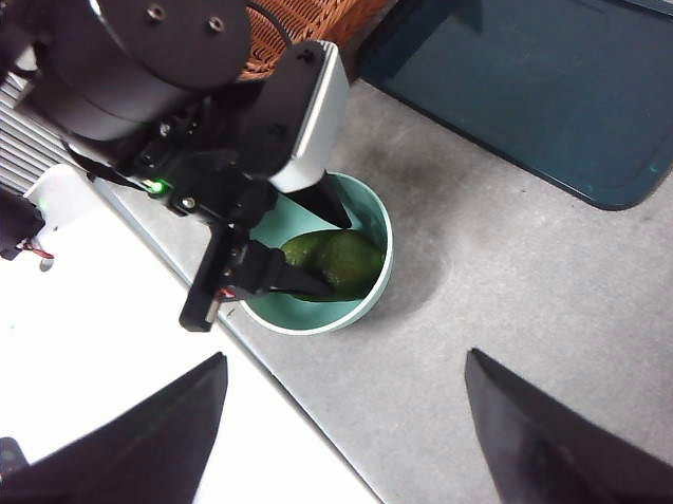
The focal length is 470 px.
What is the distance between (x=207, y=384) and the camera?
0.11 metres

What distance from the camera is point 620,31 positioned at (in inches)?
14.17

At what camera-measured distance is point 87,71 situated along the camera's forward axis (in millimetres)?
168

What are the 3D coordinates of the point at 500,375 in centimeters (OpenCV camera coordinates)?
(3.6, 2.7, 10.4)

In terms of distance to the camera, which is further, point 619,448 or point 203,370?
point 203,370

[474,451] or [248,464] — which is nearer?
[474,451]

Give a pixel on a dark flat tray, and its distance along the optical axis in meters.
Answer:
(527,94), 0.369 meters

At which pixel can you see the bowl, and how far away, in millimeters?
[376,216], 334 millimeters

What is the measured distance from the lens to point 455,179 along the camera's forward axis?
371 mm

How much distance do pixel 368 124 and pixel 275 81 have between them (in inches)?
8.10

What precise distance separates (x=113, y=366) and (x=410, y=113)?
338 millimetres

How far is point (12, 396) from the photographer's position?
452 millimetres

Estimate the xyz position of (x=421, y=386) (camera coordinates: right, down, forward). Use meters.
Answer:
(0.058, 0.093, 0.329)

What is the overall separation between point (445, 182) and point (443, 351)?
131mm

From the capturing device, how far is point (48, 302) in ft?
1.56

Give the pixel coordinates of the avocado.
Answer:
(332, 264)

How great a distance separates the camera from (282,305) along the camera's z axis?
0.35m

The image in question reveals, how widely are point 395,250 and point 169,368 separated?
212 millimetres

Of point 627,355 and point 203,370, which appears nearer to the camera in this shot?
point 203,370

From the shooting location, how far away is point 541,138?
35.3cm
